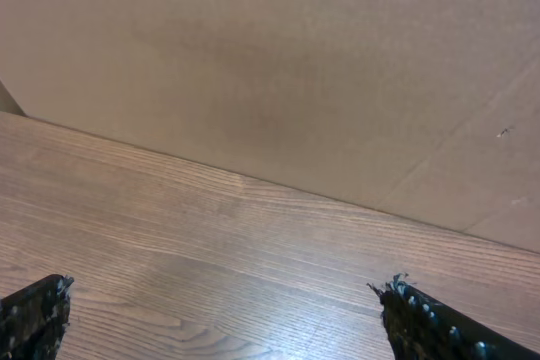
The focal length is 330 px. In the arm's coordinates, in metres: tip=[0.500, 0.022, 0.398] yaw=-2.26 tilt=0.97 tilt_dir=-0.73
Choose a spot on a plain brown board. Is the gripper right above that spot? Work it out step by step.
Plain brown board: pixel (311, 94)
Where the gripper would land: (213, 347)
Error right in the image ~ 0.103 m
Error up in the image ~ 0.259 m
Image right, in the arm's axes = (cos(yaw), sin(yaw)) = (cos(-2.26), sin(-2.26)) = (-0.636, -0.772)
Image up, in the arm's axes = (-sin(yaw), cos(yaw)) = (0.772, -0.636)
Move = error right * image right + error up * image up = 0.103 * (-0.636, -0.772) + 0.259 * (0.772, -0.636) = (0.134, -0.244) m
Goal = tip + move = (0.500, 0.022) + (0.134, -0.244) = (0.634, -0.222) m
Length of the move = sqrt(0.134**2 + (-0.244)**2) = 0.278 m
Lined up (within 0.02 m)? 0.278 >= 0.02, so no
